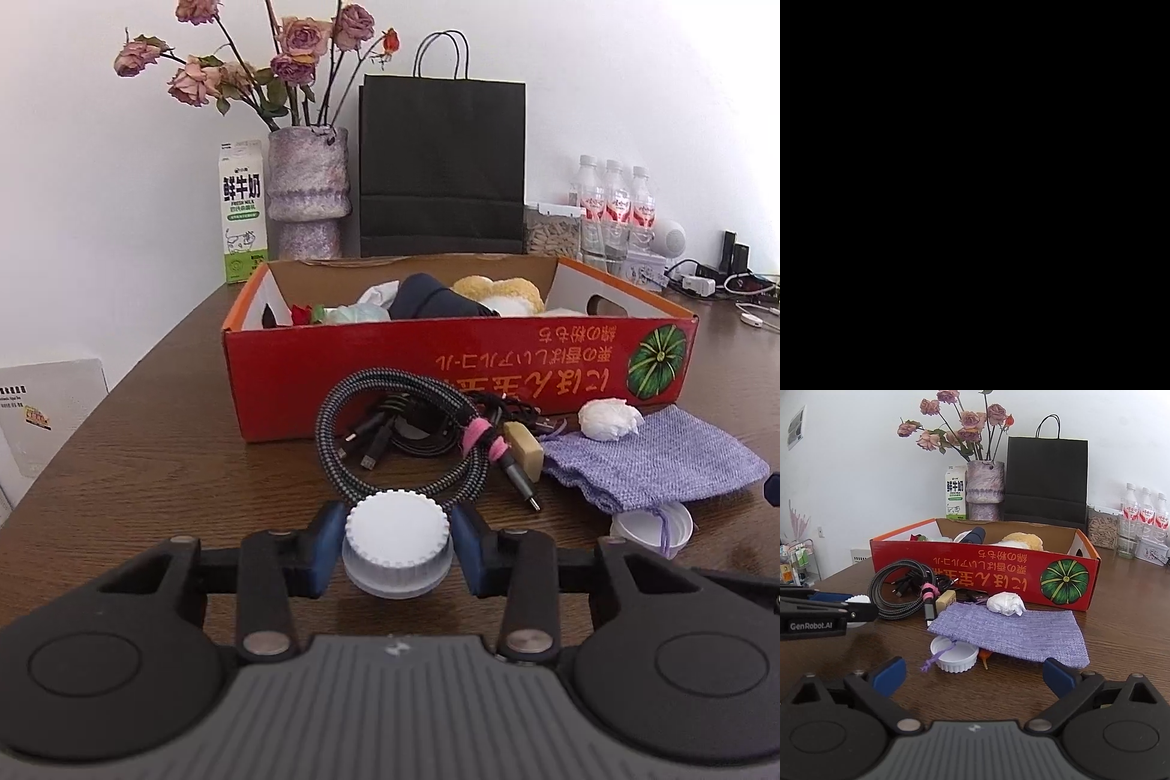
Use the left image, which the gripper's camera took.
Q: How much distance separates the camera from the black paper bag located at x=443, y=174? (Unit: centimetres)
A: 62.2 cm
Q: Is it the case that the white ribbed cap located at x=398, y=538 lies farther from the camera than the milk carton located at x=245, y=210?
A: Nope
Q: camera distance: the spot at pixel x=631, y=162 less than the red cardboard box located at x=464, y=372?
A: Nope
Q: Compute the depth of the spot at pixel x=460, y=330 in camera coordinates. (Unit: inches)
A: 9.7 in
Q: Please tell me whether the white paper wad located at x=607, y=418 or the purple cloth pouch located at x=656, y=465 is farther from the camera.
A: The white paper wad
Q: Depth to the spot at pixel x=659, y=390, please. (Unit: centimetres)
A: 29.5 cm
